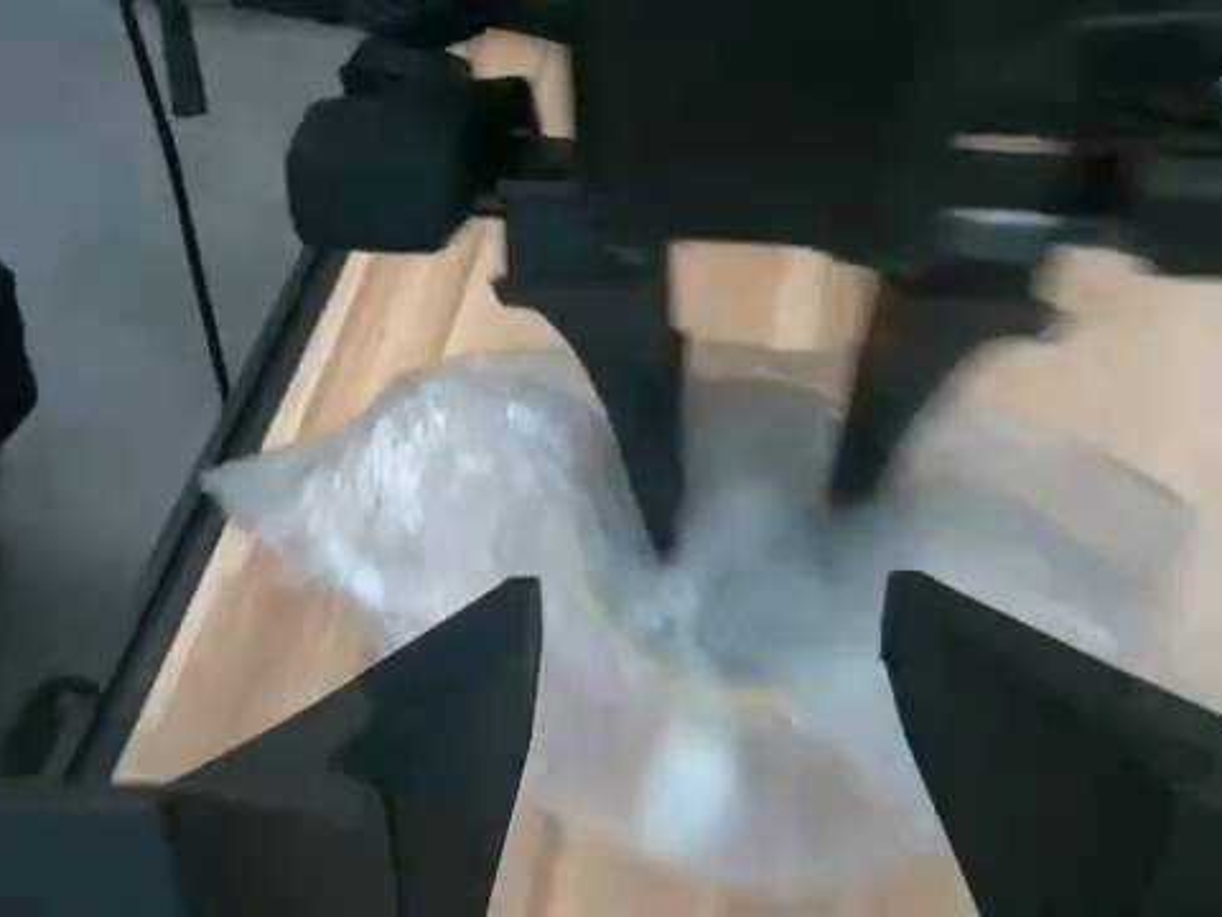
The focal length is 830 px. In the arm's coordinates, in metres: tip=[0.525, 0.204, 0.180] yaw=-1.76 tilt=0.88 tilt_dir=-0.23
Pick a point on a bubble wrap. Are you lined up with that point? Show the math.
Bubble wrap: pixel (721, 755)
Spot straight below the gripper: (653, 748)
Offset right in the picture ≈ 0.016 m
Offset up in the picture ≈ -0.001 m
Picture right, in the arm's axes = (cos(yaw), sin(yaw)) = (cos(-1.76), sin(-1.76)) = (-0.188, -0.982)
Picture up, in the arm's axes = (-sin(yaw), cos(yaw)) = (0.982, -0.188)
Move = offset right * picture right + offset up * picture up = 0.016 * (-0.188, -0.982) + (-0.001) * (0.982, -0.188) = (-0.004, -0.016) m
Goal = tip + move = (0.525, 0.204) + (-0.004, -0.016) = (0.521, 0.188) m
Length of the move = sqrt((-0.004)^2 + (-0.016)^2) = 0.016 m
Lined up (within 0.02 m)? 0.016 < 0.02, so yes
